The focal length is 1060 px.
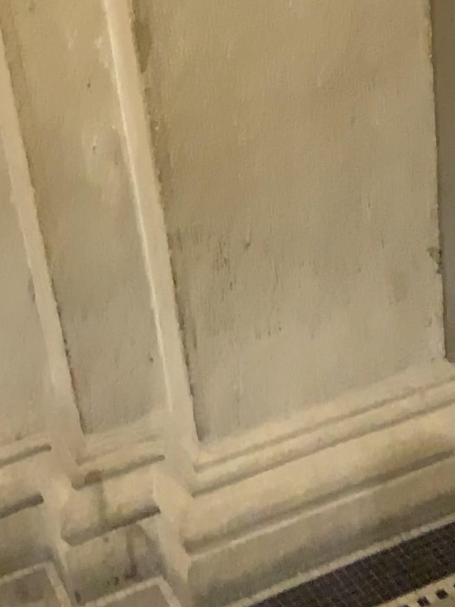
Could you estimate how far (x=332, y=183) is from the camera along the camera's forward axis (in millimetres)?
1877

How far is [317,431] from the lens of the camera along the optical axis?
205 cm

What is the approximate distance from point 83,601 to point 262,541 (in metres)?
0.36

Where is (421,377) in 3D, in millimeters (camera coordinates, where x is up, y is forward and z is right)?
(-143, 2135, 383)

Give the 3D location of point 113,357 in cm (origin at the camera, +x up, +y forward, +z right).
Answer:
(-10, 199, -21)

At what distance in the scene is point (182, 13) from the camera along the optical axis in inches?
64.7

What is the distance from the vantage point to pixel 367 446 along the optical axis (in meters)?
2.06

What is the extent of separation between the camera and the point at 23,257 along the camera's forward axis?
1969 millimetres

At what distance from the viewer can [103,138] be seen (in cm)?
181

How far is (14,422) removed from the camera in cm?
211

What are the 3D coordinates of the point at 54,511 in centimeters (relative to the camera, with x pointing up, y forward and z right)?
(-39, 205, -33)

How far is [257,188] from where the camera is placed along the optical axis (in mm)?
1817

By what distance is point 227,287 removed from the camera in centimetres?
187
